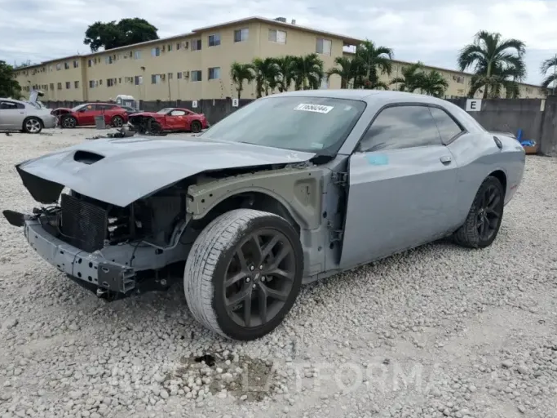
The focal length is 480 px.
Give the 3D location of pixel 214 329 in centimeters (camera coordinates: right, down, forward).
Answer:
(-36, 68, 275)

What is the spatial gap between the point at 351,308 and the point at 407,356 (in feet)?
2.17

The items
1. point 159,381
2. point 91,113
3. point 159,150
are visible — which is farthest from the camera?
point 91,113

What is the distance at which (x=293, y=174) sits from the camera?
9.87ft

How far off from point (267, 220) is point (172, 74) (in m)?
41.6

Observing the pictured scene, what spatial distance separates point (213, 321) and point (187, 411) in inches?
20.3

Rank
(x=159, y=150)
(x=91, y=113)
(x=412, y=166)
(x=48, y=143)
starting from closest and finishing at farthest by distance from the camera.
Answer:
(x=159, y=150), (x=412, y=166), (x=48, y=143), (x=91, y=113)

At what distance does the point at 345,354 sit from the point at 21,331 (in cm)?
201

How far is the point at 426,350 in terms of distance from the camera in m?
2.94

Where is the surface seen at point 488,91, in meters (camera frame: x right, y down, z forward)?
(11.52, -6.40, 26.44)

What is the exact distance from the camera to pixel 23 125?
1794 centimetres

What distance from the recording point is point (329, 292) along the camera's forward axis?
3706 millimetres

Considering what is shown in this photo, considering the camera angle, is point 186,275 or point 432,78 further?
point 432,78

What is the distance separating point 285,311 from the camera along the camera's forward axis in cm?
306

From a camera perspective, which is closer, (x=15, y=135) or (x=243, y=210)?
(x=243, y=210)

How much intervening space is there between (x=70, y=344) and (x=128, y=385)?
0.60 metres

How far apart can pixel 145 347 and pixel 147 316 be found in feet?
1.30

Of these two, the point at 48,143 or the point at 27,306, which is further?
the point at 48,143

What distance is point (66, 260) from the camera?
2786mm

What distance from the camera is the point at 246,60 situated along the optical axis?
34520mm

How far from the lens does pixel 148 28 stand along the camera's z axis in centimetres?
6212

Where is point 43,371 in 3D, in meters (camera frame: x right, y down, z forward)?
(-1.26, 0.87, 2.60)

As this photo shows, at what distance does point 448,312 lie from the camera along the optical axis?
136 inches
